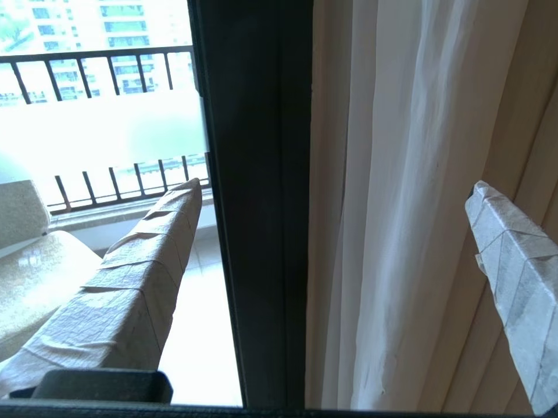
The point at <333, 398> vs the point at <226, 226>: how much deeper into the scene is the first? Measure in centimeters. Answer in JSON.
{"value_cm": 9.1}
What's the range from the camera to the point at <317, 143>? Measure in centimeters. Answer in JSON.
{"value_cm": 48.7}
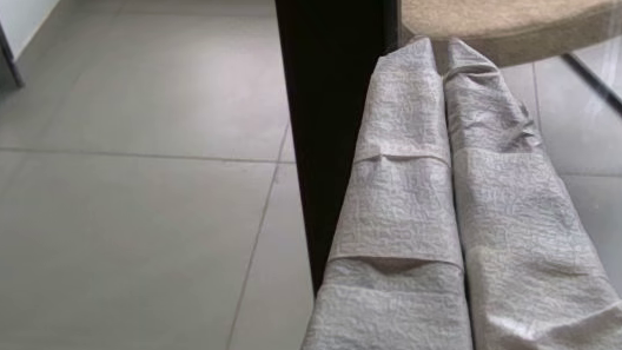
The point at <620, 104> vs the point at <218, 322>: how much deeper into the scene is the first? Measure in centimeters. Answer in JSON.
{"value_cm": 27.8}
What's the range from the camera to the point at <14, 272>? Measure in centimeters. Answer in JSON.
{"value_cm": 157.2}
